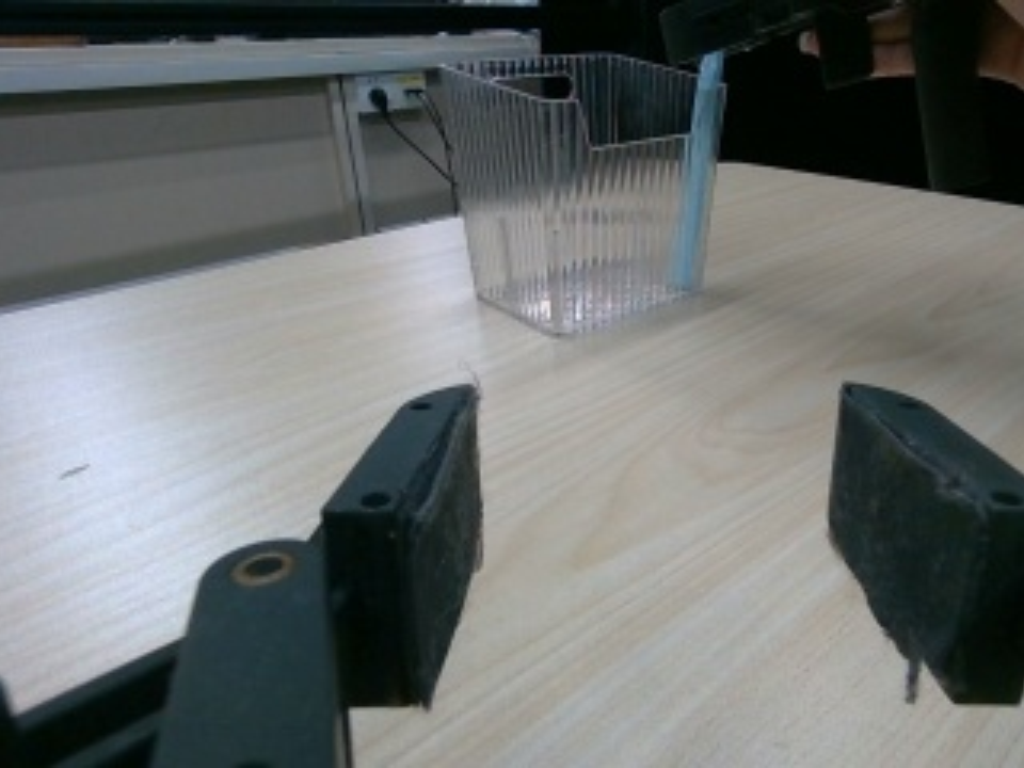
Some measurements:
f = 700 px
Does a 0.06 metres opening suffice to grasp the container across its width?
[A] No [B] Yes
A
